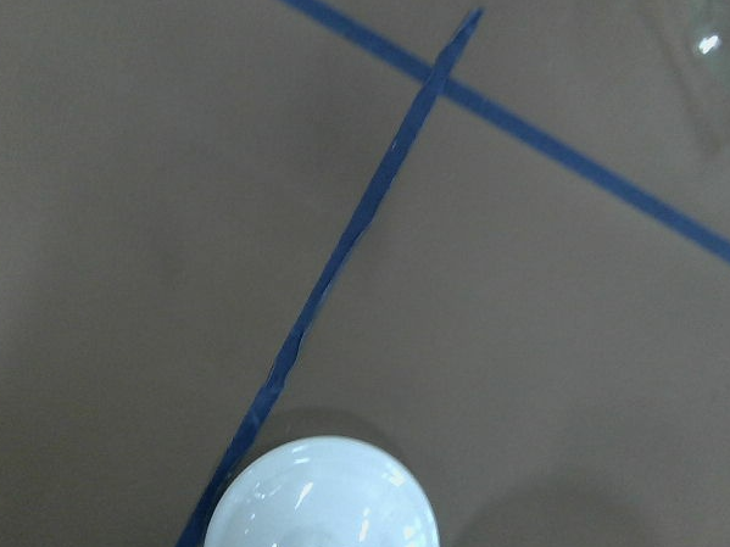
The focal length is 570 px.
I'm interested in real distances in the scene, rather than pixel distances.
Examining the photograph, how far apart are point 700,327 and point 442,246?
13.5 centimetres

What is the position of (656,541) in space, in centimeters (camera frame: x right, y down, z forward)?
(14.3, 13.2, 27.4)

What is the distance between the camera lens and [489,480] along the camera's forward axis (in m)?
0.270

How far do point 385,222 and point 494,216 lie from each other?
0.172ft

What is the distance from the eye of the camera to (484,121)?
275 mm

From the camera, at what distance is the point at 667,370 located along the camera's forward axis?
277 millimetres

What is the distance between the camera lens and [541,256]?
0.898 ft

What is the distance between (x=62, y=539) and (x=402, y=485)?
0.517ft

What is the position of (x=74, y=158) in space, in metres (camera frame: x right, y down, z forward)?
(-0.134, -0.053, 0.265)

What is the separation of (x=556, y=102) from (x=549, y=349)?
120 millimetres

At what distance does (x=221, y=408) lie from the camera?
26.3cm

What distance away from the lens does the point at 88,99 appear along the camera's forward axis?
266mm

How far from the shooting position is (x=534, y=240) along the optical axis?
274 millimetres

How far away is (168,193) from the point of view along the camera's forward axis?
0.266 m

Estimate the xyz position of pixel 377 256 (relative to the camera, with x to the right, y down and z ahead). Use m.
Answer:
(0.006, -0.008, 0.270)

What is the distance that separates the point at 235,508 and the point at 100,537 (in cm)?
6.4

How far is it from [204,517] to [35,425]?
0.087m

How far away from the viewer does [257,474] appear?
0.260 metres
